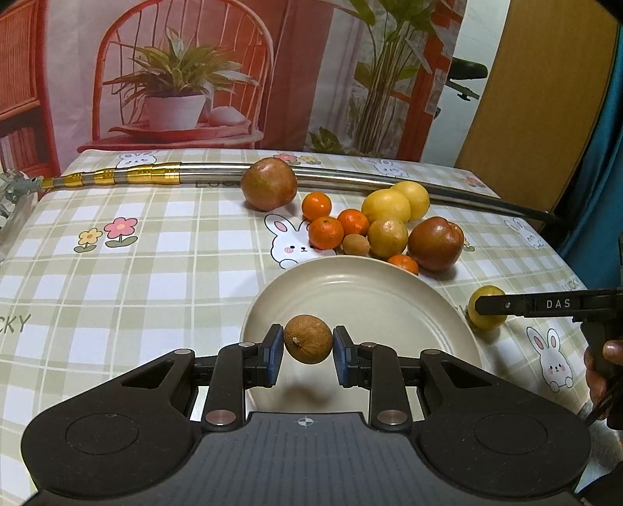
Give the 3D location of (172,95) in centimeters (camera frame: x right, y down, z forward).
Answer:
(-29.6, -37.0, 51.9)

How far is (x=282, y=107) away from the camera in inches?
24.94

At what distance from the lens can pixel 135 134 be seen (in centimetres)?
54.8

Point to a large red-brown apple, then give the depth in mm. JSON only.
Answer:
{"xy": [436, 243], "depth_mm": 295}

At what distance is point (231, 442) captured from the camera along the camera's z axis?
5.1cm

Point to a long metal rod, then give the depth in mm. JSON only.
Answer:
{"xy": [351, 179], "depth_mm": 411}

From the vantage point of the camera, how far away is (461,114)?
0.99 meters

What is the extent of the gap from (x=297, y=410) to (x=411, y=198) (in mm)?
299

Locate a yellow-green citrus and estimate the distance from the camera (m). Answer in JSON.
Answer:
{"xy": [388, 238], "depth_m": 0.302}

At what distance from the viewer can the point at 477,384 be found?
7.2 centimetres

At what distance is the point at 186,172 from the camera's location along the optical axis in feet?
1.17

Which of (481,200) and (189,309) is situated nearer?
(189,309)

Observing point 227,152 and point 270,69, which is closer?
point 227,152

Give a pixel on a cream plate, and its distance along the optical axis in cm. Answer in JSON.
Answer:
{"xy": [389, 296], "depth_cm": 27.0}

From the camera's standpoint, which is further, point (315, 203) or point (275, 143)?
point (275, 143)

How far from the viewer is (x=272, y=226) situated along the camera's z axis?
332 mm

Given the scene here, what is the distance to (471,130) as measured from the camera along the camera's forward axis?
0.63 metres

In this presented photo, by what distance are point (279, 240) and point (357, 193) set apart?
0.18 meters

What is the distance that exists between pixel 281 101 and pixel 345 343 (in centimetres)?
65.6

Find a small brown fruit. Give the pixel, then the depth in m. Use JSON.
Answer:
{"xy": [355, 245], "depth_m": 0.304}

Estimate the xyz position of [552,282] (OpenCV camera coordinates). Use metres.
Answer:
(0.420, 0.035, 0.364)

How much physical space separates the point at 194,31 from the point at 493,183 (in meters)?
0.81
